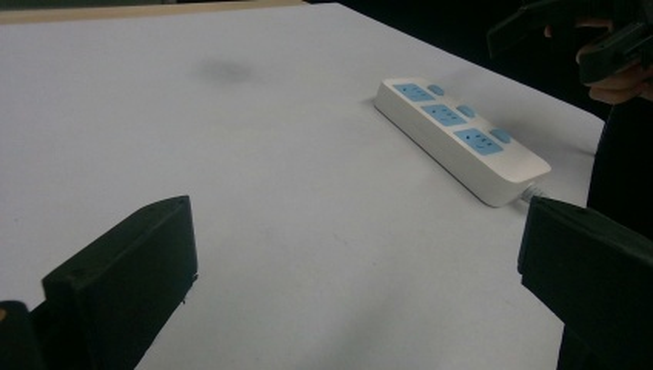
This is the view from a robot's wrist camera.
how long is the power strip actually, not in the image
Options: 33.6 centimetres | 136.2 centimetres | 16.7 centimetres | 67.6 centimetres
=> 16.7 centimetres
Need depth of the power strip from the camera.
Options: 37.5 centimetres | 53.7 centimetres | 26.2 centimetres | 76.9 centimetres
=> 26.2 centimetres
